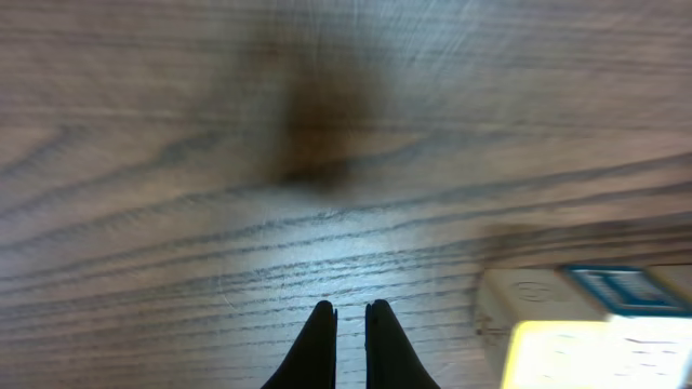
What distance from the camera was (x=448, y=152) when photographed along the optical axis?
118mm

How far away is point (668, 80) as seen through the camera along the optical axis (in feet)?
0.364

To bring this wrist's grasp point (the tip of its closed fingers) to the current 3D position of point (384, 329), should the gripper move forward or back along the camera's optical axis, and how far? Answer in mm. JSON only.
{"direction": "back", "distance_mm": 20}

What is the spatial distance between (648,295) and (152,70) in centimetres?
17.7

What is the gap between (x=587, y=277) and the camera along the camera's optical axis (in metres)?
0.126

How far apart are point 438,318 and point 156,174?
0.118m

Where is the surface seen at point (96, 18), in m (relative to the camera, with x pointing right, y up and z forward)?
(-0.074, 0.052, 0.102)

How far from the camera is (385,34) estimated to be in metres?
0.105

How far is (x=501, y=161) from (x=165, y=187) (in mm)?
115

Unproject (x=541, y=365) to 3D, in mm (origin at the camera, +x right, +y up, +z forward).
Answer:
(62, -54, 111)

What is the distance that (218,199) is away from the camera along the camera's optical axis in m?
0.122

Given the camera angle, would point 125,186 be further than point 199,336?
No

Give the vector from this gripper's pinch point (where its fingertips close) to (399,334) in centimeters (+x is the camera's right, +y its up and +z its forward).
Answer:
(1.2, 0.5, -2.2)

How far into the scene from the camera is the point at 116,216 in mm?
124

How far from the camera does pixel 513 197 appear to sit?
0.124m

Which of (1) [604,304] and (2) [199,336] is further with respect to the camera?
(2) [199,336]

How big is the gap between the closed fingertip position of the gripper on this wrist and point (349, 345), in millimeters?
57

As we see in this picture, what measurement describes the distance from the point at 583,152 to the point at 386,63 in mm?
74

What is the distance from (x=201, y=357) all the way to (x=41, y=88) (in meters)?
0.113

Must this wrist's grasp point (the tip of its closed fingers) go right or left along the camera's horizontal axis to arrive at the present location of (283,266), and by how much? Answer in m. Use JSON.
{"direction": "left", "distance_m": 0.023}

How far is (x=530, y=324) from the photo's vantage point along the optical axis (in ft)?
0.347

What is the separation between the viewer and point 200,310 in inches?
5.43

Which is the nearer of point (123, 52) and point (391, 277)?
point (123, 52)

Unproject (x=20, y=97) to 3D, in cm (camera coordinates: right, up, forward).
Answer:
(-10.3, 3.1, 11.0)
